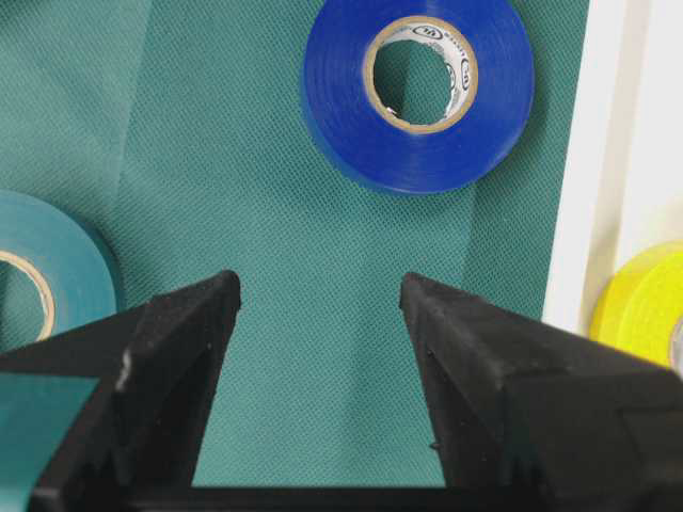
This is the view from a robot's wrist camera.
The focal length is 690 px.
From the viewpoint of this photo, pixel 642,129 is 246 millimeters away.
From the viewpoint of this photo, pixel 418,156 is 218 millimeters away.
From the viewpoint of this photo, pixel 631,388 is 85 millimeters away.
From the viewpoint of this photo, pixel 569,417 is 80 millimeters away.
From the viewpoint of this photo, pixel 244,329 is 230 millimeters away.
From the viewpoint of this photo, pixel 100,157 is 222 millimeters away.
